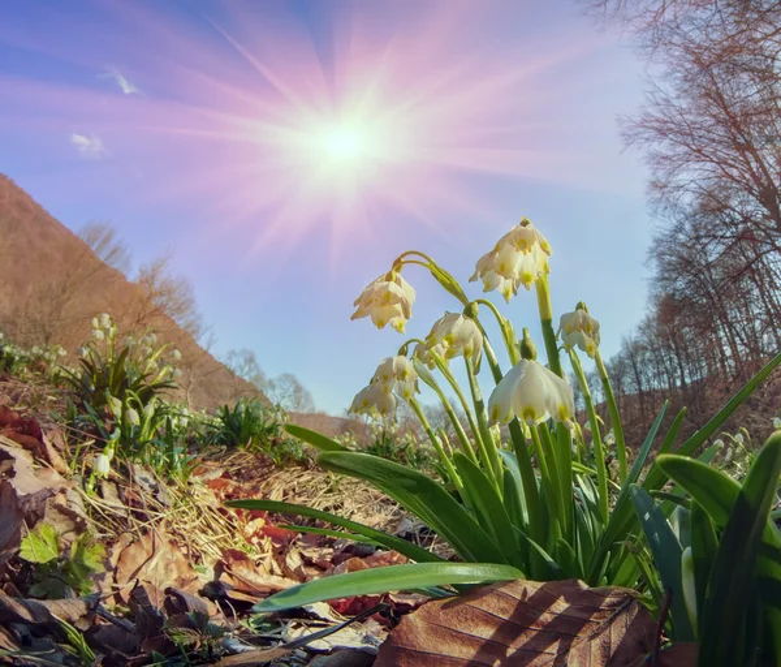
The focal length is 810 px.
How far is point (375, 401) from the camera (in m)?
0.448
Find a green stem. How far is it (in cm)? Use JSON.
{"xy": [594, 437], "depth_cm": 43.2}
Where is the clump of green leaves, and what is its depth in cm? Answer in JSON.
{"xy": [120, 368], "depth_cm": 98.8}
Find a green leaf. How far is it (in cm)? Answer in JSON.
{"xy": [385, 581], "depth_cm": 31.1}
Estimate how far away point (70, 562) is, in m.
0.442
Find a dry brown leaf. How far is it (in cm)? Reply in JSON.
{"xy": [155, 566], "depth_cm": 48.7}
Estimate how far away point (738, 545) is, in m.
0.287
